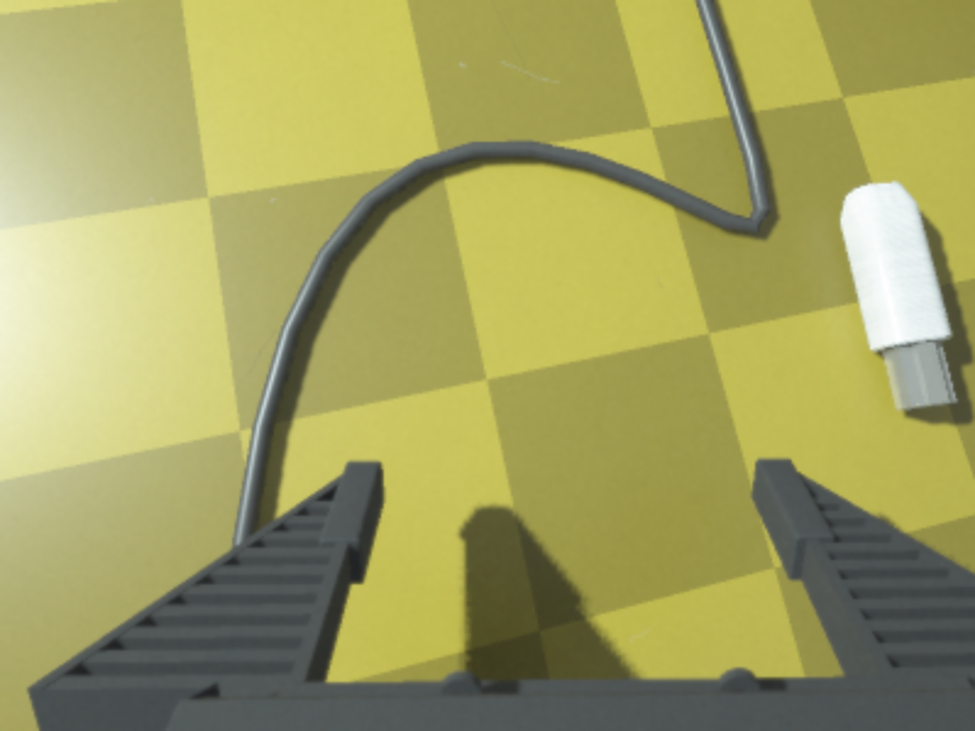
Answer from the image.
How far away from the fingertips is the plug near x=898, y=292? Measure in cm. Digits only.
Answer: 9.5
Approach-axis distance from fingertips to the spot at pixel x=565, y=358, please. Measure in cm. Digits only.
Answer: 4.1
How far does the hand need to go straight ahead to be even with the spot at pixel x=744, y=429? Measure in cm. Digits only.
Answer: 3.5
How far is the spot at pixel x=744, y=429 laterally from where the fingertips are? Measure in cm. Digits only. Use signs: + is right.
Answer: +4.5
